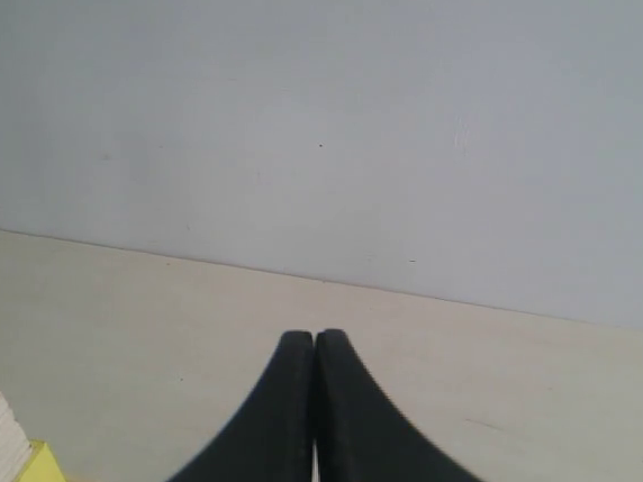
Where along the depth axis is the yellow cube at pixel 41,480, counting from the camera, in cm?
29.7 centimetres.
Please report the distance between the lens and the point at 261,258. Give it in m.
0.623 metres.
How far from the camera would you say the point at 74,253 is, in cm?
66.3 centimetres.
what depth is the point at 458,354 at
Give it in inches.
20.8 inches.
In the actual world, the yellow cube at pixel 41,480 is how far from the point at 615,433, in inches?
16.4 inches.
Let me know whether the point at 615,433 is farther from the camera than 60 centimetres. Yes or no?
No.
